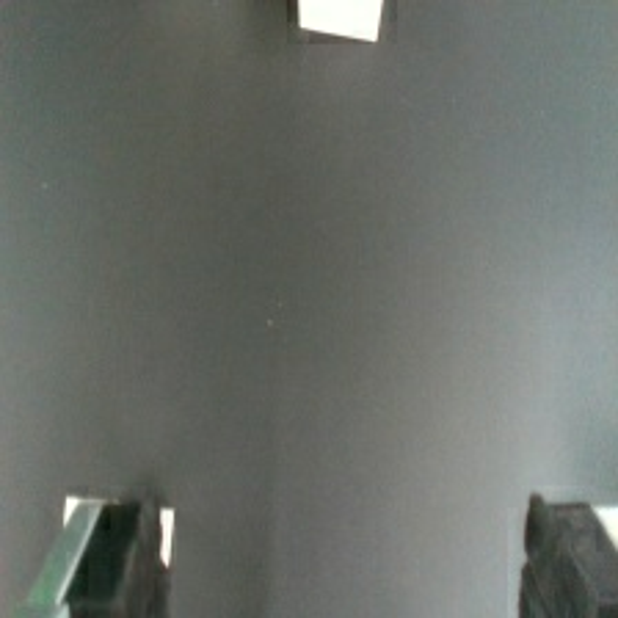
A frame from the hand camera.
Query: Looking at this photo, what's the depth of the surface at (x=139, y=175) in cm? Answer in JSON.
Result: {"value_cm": 16}
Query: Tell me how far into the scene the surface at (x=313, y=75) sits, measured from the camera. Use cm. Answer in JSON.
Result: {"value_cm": 17}
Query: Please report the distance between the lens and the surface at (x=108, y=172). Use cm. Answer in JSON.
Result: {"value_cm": 16}
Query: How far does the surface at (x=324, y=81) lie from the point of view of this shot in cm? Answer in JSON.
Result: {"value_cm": 17}
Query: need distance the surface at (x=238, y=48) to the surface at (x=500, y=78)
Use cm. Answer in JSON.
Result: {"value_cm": 10}
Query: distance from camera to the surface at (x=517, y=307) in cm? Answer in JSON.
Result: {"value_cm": 16}
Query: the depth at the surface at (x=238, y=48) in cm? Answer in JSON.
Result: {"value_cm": 17}
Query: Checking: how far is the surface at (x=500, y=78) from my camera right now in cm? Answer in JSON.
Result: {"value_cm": 17}
